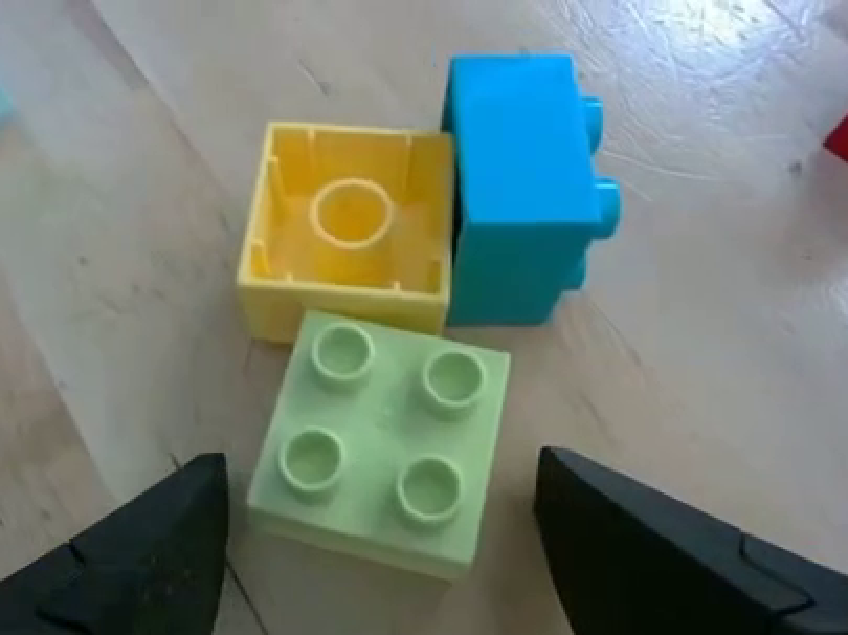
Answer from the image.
(1) Locate a yellow block with one point.
Solution: x=346, y=229
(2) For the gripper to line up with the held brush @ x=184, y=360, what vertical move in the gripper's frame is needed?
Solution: Not in view
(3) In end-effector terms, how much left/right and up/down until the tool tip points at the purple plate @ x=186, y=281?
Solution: Purple plate not visible
(4) Locate a pale green block and estimate the distance from the camera (centimeters).
Solution: x=382, y=443, 9.5 cm
